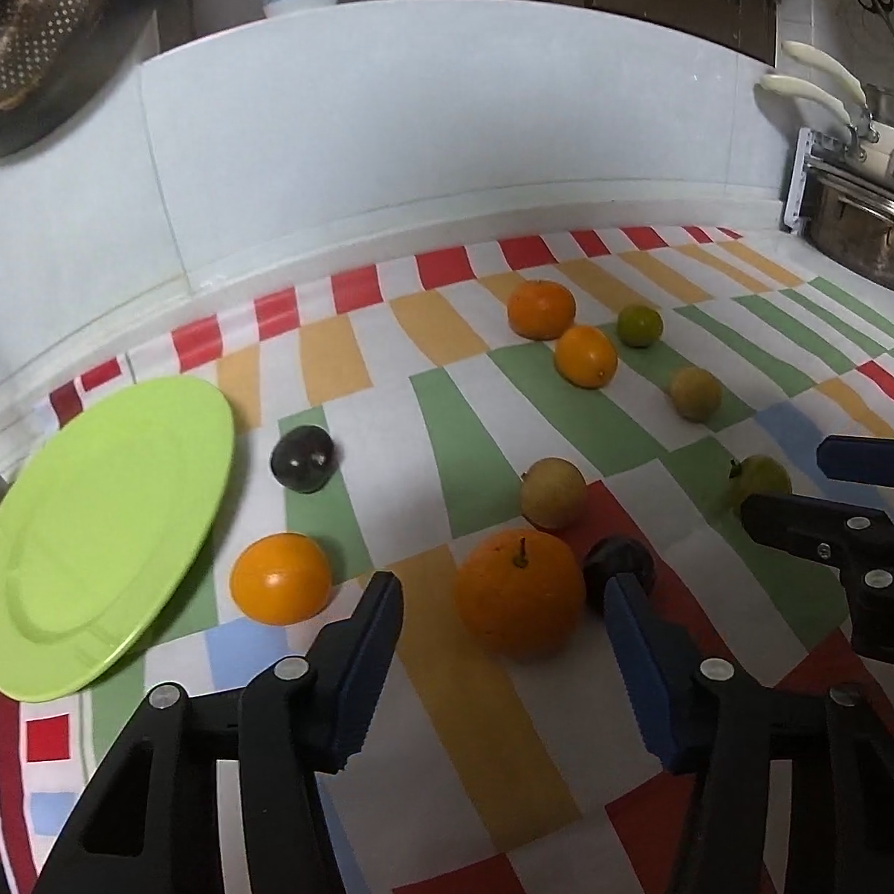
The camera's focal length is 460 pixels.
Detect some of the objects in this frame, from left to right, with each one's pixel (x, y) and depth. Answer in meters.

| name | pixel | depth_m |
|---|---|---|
| orange fruit | [282, 579] | 0.136 |
| dark purple fruit | [302, 461] | 0.182 |
| orange fruit | [520, 593] | 0.125 |
| orange fruit | [539, 310] | 0.261 |
| small brown fruit | [554, 491] | 0.166 |
| orange fruit | [585, 357] | 0.226 |
| dark purple fruit | [611, 556] | 0.145 |
| small green fruit | [638, 326] | 0.258 |
| small brown fruit | [695, 393] | 0.211 |

